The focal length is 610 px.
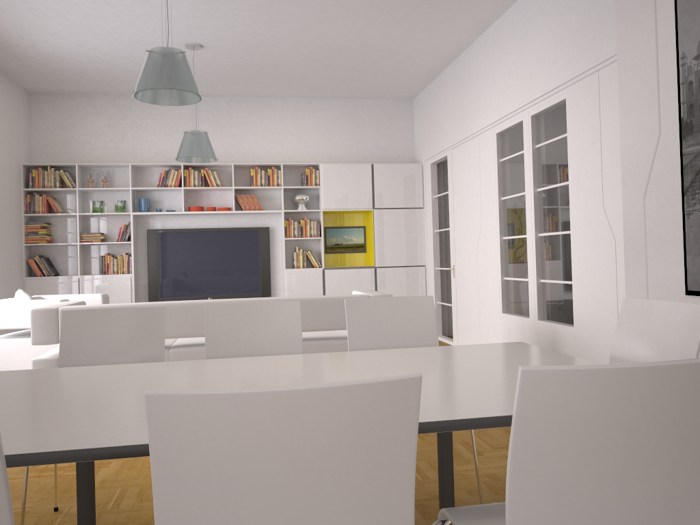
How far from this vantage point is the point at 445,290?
27.9 feet

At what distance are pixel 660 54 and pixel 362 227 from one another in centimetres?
562

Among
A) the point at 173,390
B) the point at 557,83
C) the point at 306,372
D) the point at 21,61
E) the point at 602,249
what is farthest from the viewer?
the point at 21,61

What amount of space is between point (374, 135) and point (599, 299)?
520 centimetres

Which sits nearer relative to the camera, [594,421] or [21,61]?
[594,421]

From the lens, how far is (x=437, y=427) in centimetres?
151

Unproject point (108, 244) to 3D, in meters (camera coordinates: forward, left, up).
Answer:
(8.23, 3.28, 0.07)

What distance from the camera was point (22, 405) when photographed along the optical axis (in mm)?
1826

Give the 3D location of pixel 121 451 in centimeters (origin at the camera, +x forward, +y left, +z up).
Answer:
(138, 52, -46)

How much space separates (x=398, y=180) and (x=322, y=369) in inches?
260

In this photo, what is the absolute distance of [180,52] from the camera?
4.02m

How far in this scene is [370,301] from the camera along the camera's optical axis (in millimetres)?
3165

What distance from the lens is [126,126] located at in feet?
27.5

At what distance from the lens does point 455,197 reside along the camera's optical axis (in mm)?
7435

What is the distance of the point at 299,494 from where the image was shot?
107cm

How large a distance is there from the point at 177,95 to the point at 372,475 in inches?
147

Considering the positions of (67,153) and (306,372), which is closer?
(306,372)

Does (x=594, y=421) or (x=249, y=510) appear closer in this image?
(x=249, y=510)

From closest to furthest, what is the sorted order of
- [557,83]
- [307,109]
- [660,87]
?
[660,87] → [557,83] → [307,109]

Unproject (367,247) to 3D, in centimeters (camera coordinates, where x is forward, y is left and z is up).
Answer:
(886, -25, 4)

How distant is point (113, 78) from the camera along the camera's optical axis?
7685mm

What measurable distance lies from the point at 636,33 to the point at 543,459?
340 cm

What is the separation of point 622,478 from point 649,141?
2.98 metres
